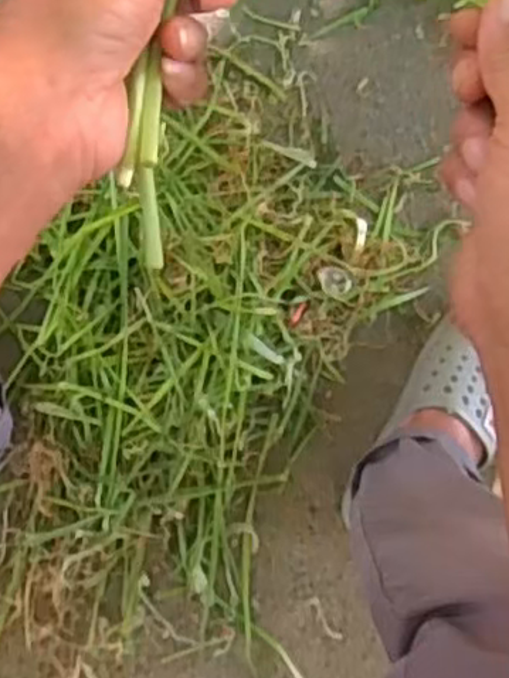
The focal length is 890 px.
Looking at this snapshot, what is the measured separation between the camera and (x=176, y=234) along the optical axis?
2.491ft

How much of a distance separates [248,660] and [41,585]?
20.4cm

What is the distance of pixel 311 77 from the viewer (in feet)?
2.715

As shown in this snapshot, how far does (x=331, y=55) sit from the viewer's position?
826 millimetres

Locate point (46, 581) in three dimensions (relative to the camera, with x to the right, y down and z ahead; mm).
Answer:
(-186, 214, 801)

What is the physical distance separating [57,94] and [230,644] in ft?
2.208

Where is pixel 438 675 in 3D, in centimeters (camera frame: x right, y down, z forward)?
(8.5, 15.6, 42.9)

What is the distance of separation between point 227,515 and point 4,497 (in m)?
0.202

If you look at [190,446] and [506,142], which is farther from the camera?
[190,446]

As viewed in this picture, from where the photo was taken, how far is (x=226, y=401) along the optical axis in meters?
0.786

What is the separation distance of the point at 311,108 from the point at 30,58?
1.947 feet

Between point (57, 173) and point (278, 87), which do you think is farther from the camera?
point (278, 87)

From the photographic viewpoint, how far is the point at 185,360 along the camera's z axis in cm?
76.6

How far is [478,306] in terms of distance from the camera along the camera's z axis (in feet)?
1.075

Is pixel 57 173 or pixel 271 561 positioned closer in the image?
pixel 57 173

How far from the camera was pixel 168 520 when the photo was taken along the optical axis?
0.809 meters

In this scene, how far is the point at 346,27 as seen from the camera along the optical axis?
0.823 m

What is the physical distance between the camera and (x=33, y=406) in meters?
0.790

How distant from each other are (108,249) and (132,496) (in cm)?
21.9

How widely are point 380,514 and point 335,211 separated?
281 mm

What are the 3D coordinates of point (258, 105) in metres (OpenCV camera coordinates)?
(0.004, -0.216, 0.807)
